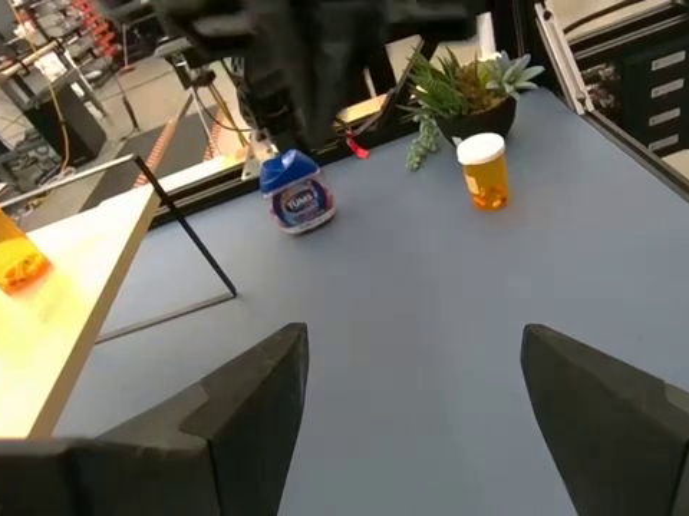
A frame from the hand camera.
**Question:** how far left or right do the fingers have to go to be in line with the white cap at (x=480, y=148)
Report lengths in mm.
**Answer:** The TCP must translate sideways to align with the white cap at (x=480, y=148), by 91 mm right.

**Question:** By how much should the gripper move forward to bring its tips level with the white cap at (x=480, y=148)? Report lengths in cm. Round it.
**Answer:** Looking down the gripper's axis, the fingertips are behind the white cap at (x=480, y=148) by 36 cm.

